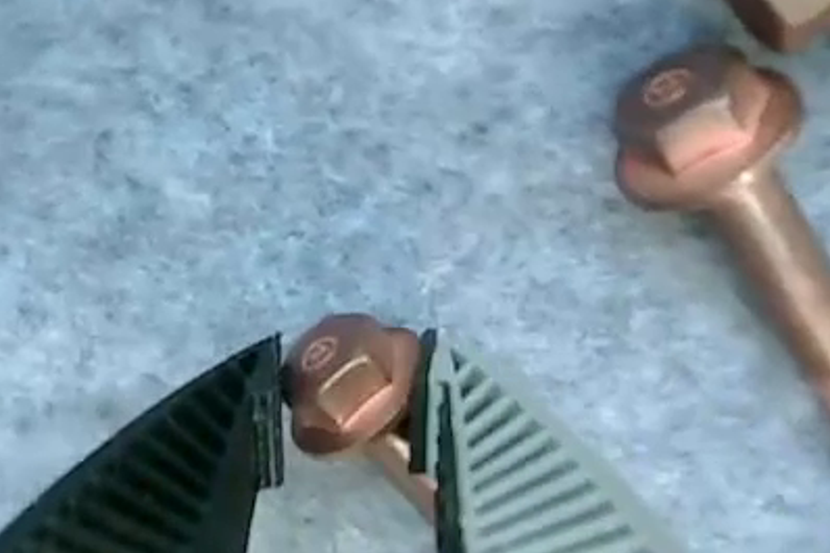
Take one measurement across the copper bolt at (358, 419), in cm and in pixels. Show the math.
Physical size ≈ 1.4 cm
Edge pixels: (292, 427), (404, 415)
Size in pixels = √((404 − 292)² + (427 − 415)²) = 113 px
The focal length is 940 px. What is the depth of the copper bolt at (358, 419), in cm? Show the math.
Depth = focal length × physical size / size in pixels = 940 × 1.4 / 113 = 11.6 cm
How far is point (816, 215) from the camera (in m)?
0.116
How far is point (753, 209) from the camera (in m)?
0.101
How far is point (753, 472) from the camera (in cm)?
13.4
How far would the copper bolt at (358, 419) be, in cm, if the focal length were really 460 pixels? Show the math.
Depth = focal length × physical size / size in pixels = 460 × 1.4 / 113 = 5.7 cm
